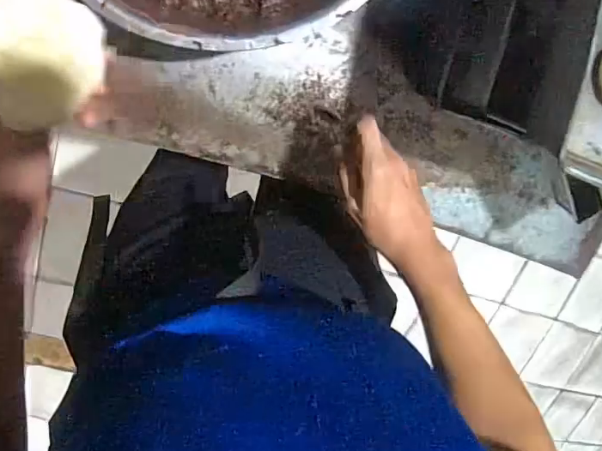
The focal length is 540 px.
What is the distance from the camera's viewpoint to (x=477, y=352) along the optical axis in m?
0.443

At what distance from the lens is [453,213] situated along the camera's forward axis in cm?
71.9

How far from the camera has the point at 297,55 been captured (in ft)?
1.947

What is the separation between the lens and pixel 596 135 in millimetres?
422

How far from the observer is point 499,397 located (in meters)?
0.421

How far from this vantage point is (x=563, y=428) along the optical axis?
85.04 inches

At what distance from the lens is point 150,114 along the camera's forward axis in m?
0.585

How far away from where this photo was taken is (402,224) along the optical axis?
48.7 cm
